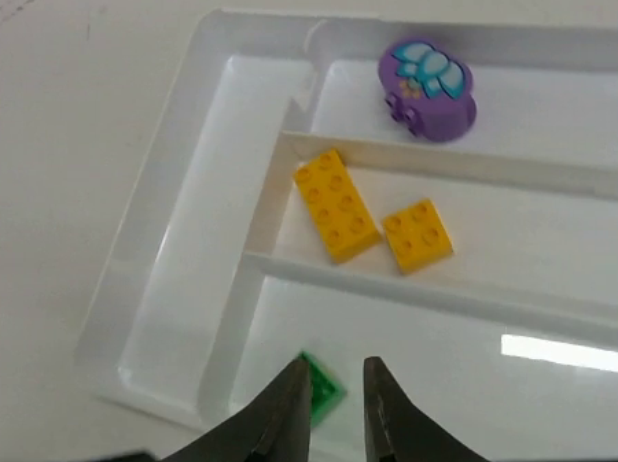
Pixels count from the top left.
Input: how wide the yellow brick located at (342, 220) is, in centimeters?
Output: About 3.2 cm.
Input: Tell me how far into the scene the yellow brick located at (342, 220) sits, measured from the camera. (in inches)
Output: Its depth is about 12.6 in.
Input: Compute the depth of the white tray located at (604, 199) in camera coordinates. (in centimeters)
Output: About 30.1 cm.
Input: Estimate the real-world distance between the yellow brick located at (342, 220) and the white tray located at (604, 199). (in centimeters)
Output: I get 14.8 cm.
